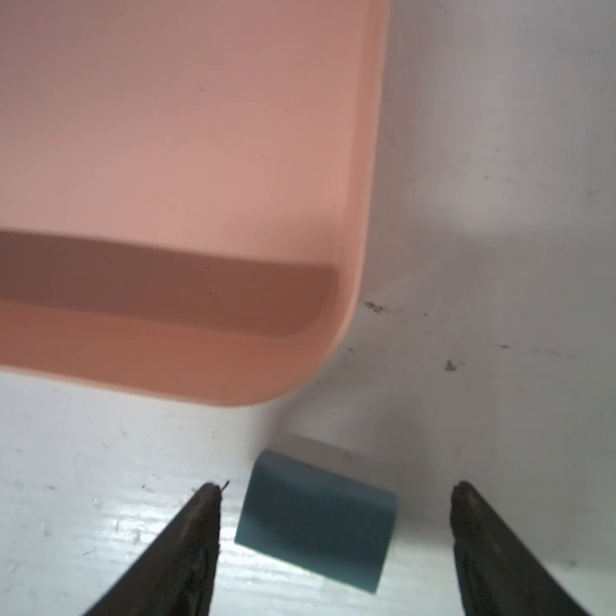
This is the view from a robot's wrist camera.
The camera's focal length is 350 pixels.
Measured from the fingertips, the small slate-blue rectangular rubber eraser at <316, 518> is 1.1 centimeters away.
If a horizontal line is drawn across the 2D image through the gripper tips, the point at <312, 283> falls above it.
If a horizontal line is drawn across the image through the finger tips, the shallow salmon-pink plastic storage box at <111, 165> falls above it.
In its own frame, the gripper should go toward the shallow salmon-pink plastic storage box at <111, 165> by 7.4 centimeters left and 7.6 centimeters up.
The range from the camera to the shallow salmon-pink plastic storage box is 11.2 centimeters.
